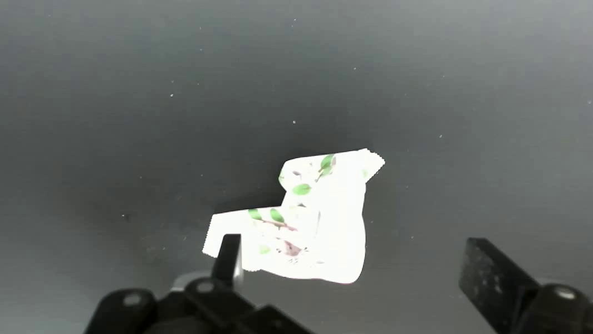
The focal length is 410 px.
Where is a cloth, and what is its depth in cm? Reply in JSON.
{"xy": [328, 235], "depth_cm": 34.8}
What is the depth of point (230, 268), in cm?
12.8
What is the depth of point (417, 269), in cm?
47.4
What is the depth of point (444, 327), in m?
0.509
